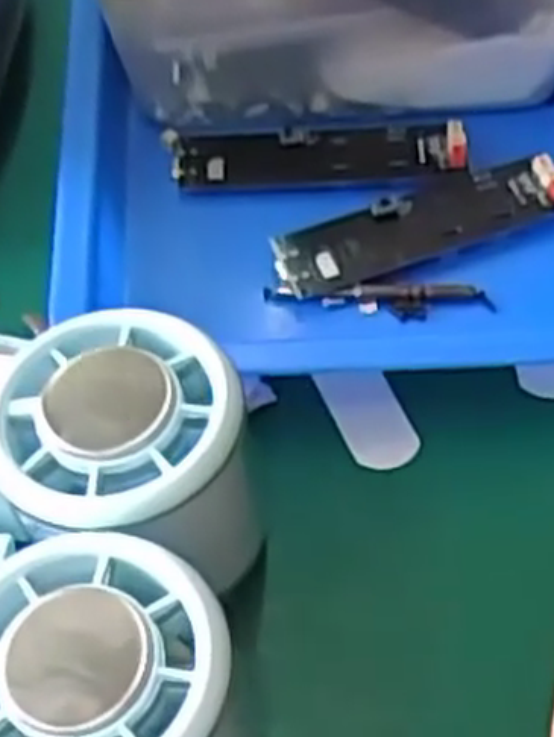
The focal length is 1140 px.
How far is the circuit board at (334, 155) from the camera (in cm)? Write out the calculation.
Endpoints: (171, 167), (469, 148)
Actual span: about 9.4 cm
Span in pixels = sqrt((469 - 171)^2 + (167 - 148)^2) = 299 px
Depth = focal length * actual span / span in pixels = 1140 * 9.4 / 299 = 35.8 cm
